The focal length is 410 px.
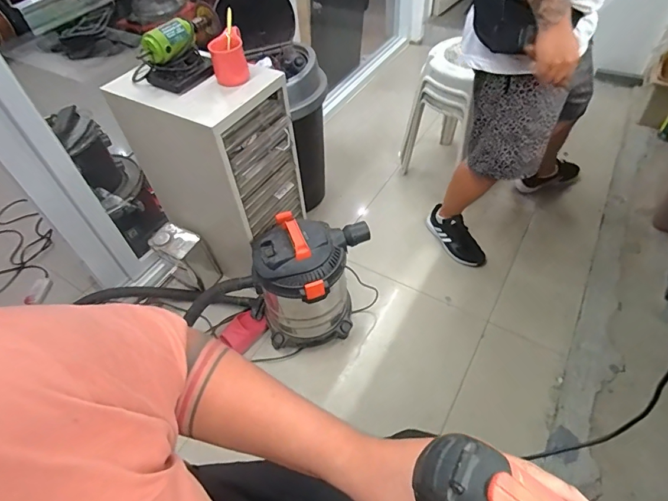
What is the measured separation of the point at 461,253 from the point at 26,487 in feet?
4.72

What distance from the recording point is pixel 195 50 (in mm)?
1088

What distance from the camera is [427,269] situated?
4.826ft

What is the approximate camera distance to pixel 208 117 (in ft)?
3.12

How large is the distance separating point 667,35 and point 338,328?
2.00m

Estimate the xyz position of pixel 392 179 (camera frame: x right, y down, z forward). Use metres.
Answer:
(0.260, -0.316, 1.806)

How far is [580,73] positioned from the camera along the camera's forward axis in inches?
44.64

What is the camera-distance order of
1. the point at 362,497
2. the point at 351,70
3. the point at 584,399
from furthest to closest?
the point at 351,70 > the point at 584,399 > the point at 362,497

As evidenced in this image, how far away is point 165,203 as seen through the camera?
1441 mm

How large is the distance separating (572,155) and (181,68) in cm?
167.6

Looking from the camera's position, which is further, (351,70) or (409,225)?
(351,70)

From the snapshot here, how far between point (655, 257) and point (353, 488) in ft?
5.20

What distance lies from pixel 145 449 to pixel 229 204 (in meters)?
1.24

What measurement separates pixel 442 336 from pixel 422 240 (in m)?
0.38

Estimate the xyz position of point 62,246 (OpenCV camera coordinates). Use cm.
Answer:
(-121.3, -1.9, 181.1)

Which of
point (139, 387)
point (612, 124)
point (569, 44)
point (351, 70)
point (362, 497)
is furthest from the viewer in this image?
point (351, 70)

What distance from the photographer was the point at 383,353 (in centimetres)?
131.2

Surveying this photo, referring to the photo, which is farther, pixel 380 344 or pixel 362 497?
pixel 380 344

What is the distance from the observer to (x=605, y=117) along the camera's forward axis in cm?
203.8

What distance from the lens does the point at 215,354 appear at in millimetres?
410

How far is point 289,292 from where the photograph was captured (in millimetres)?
1083

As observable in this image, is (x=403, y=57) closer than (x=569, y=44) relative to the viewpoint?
No

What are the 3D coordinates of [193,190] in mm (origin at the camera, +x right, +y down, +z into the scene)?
(-480, -206, 1380)
